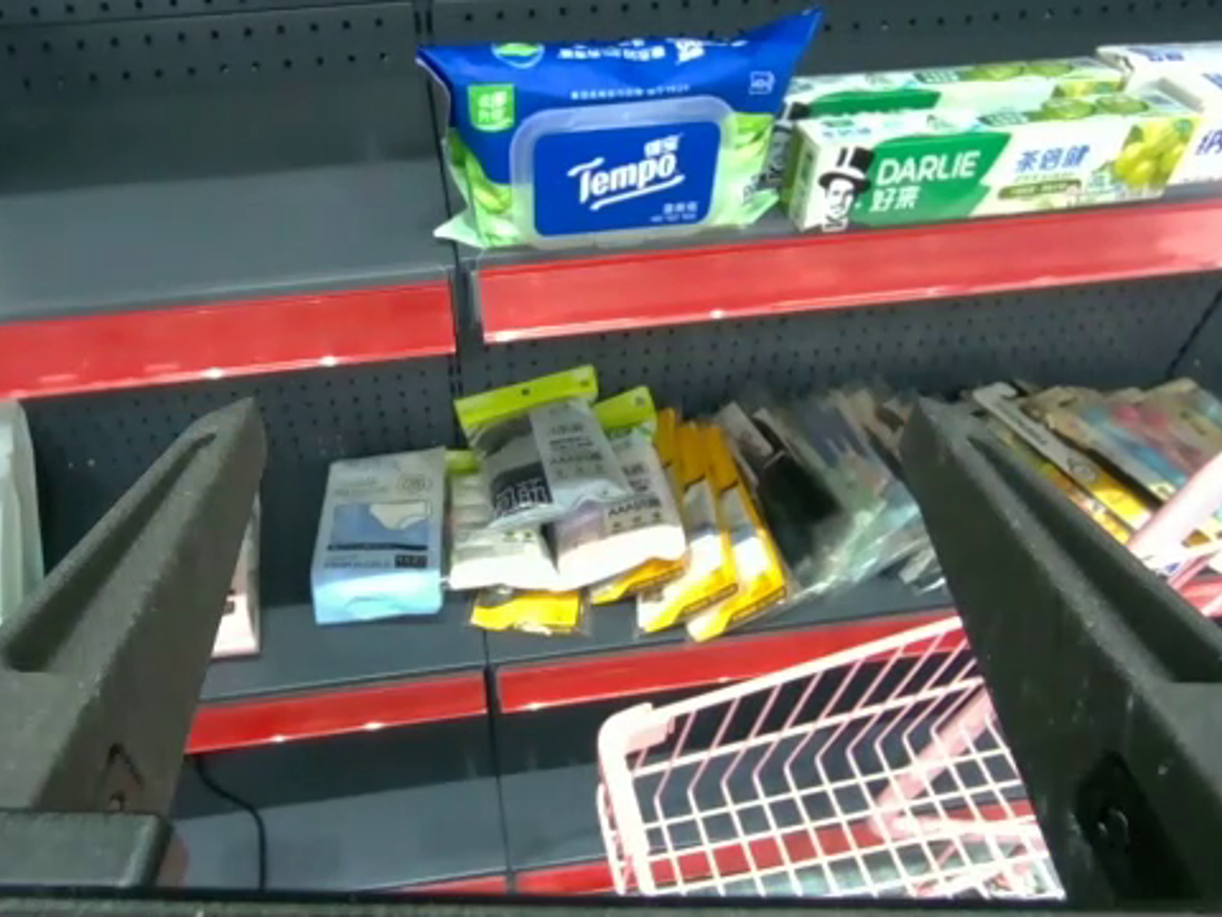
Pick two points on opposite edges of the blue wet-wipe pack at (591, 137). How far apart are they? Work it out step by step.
Actual size ≈ 16.6 cm
Edges: (447, 151), (774, 121)
Size in pixels = √((774 - 447)² + (151 - 121)²) = 328 px
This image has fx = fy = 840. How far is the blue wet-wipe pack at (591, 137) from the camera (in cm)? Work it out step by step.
Depth = focal length · actual size / size in pixels = 840 · 16.6 / 328 = 42.5 cm
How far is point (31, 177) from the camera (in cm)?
55.1
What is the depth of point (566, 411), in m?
0.861
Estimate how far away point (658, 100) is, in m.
0.403
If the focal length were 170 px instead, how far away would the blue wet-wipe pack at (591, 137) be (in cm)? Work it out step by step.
Depth = focal length · actual size / size in pixels = 170 · 16.6 / 328 = 8.6 cm
